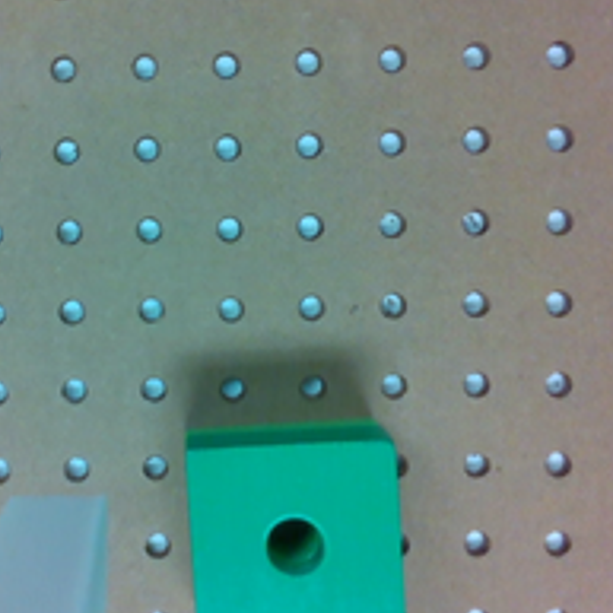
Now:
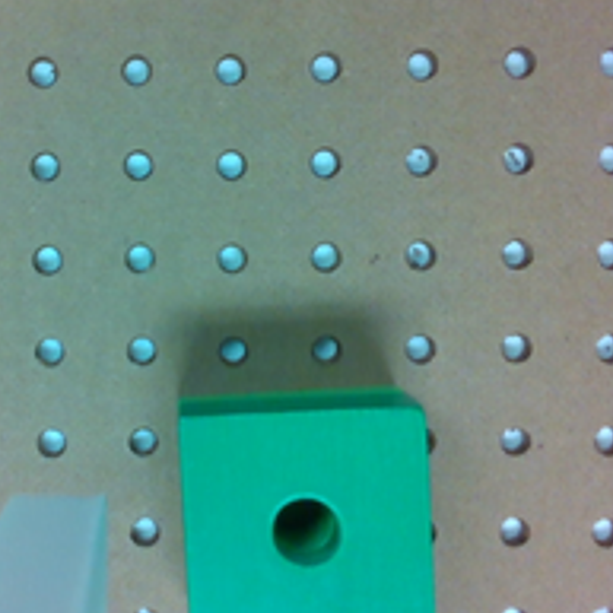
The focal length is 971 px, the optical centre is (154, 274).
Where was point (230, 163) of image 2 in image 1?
[228, 227]
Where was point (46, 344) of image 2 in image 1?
[70, 384]
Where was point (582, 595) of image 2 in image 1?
[537, 598]
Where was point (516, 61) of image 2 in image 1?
[473, 139]
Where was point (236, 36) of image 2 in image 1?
[232, 119]
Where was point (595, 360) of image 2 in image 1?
[545, 395]
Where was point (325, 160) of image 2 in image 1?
[310, 224]
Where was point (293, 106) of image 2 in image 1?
[282, 178]
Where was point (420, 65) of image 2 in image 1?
[391, 142]
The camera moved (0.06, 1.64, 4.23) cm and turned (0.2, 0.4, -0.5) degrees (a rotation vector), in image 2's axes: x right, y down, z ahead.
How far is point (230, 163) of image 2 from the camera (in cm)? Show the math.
In image 1: (228, 227)
Lens distortion: small
Without the rotation = (228, 227) rotated by (-0.2, -0.4, 0.5) degrees = (222, 231)
Parallax in y = 231 − 163 = 68 px
Pixels from centre = 231 − 274 = -43 px
Depth = (focal length × move down − pixels from centre × move ahead) ÷ parallax = (971 × 1.64 − (-43) × 4.23) ÷ 68 = (1592.44 − (-181.89)) ÷ 68 = 1774.33 ÷ 68 = 26.1 cm
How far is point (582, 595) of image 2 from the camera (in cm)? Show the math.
In image 1: (537, 598)
Lens distortion: small
Without the rotation = (537, 598) rotated by (-0.2, -0.4, 0.5) degrees = (527, 604)
Parallax in x = 527 − 582 = -55 px
Pixels from centre = 527 − 154 = 373 px
Depth = (focal length × move right − pixels from centre × move ahead) ÷ parallax = (971 × 0.06 − 373 × 4.23) ÷ (-55) = (58.26 − 1577.79) ÷ (-55) = -1519.53 ÷ (-55) = 27.6 cm
